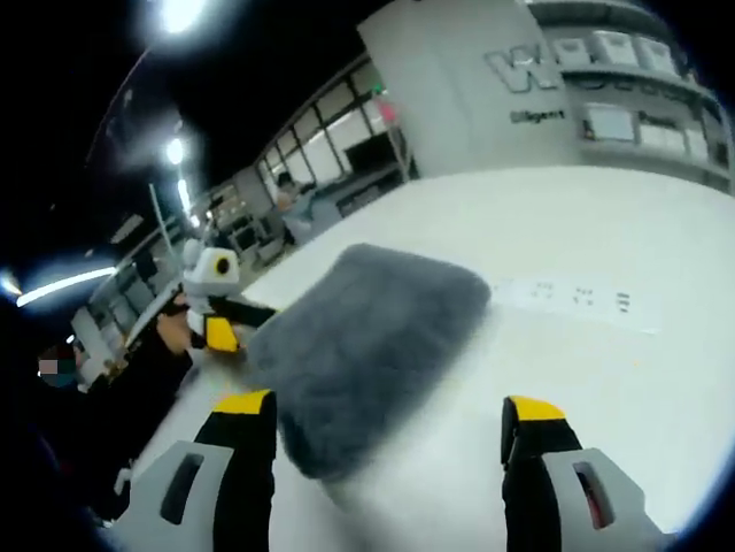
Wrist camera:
camera proximity pixel (264, 290) vs the towel at (368, 345): the towel at (368, 345)
pixel (447, 93) distance to camera: 1775mm
range to pixel (431, 222): 450mm
pixel (498, 430) compared to pixel (494, 166), nearer: pixel (498, 430)
distance camera to pixel (192, 273): 244mm
